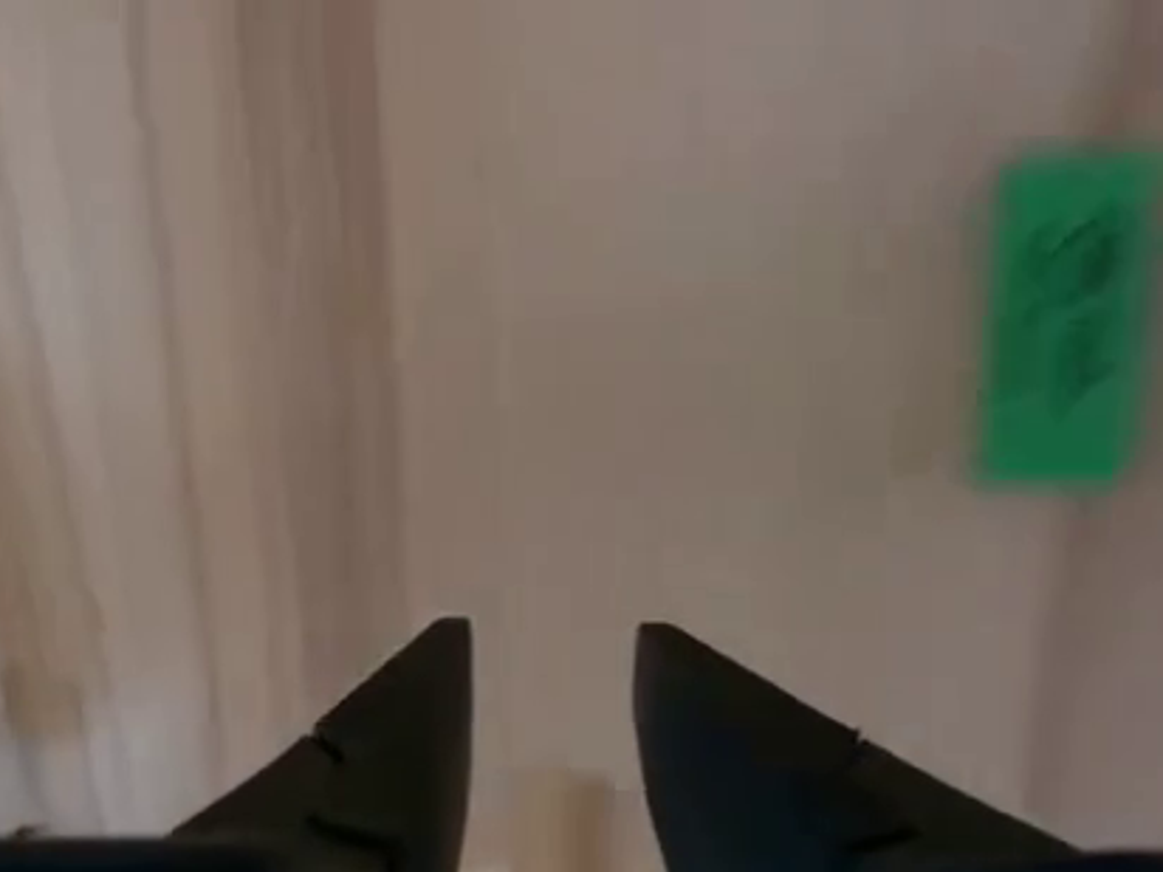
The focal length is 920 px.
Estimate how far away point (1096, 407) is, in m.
0.138
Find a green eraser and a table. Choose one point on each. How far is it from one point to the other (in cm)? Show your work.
Green eraser: at (1068, 311), depth ≈ 13.5 cm
Table: at (709, 337), depth ≈ 15.5 cm
Gap in the image plane ≈ 4.9 cm
Depth gap = 15.5 − 13.5 = 2.0 cm
Straight-line distance = √(gap in the image plane² + depth gap²) = √(4.9² + 2.0²) = 5.3 cm
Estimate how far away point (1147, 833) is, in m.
0.155
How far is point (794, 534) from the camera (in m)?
0.160
